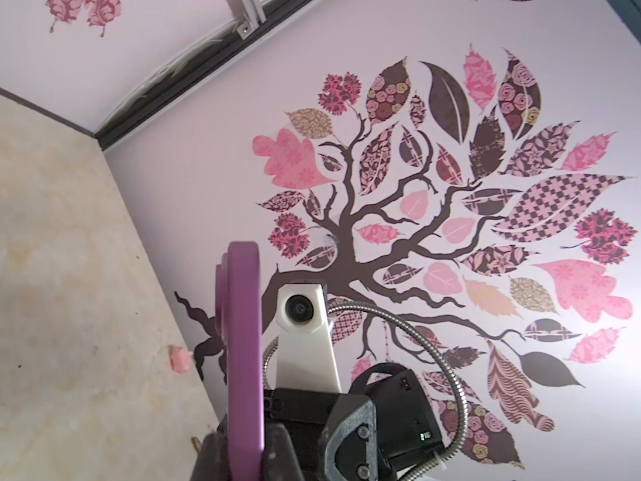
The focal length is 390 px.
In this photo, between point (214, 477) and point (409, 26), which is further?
point (409, 26)

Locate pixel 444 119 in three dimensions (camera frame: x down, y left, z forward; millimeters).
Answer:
(-212, -220, 794)

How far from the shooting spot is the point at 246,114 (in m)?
0.822

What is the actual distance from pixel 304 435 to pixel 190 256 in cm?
61.1

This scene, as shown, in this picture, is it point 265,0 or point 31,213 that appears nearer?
point 31,213

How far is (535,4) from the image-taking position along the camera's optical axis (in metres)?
0.795

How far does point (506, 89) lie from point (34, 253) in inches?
32.40

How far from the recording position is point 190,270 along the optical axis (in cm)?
81.2

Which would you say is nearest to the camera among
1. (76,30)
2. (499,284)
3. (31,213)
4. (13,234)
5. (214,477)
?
(214,477)

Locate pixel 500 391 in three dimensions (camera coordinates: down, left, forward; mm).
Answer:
(244, -300, 764)

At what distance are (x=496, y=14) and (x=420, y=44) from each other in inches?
5.26

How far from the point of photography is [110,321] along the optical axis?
1.778 feet

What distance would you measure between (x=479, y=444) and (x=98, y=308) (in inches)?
26.78

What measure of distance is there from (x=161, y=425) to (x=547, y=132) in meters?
0.791

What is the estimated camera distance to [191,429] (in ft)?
2.033

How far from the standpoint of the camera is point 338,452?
0.806 ft

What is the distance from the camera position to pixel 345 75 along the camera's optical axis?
2.663ft

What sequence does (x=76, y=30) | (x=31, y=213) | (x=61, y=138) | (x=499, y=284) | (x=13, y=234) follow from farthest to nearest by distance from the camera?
(x=499, y=284) → (x=61, y=138) → (x=76, y=30) → (x=31, y=213) → (x=13, y=234)

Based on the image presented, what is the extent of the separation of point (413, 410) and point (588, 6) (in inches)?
30.56

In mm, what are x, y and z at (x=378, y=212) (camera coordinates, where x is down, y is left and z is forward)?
(-52, -102, 793)

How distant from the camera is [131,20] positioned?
645 millimetres

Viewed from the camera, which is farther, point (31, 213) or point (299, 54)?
point (299, 54)

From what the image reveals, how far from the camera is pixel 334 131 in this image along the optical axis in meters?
0.807
